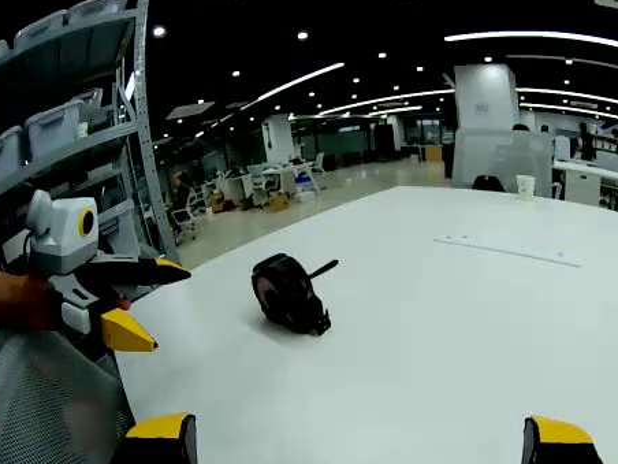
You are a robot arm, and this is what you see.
**Out of the spot at (272, 155) and the spot at (424, 331), which one is the farther away?**
The spot at (272, 155)

**For this image, determine the depth of the spot at (436, 414). No need to be exact.**
0.2 metres

**Of the spot at (216, 160) and the spot at (576, 288), which sits deeper in the scene?**
The spot at (216, 160)

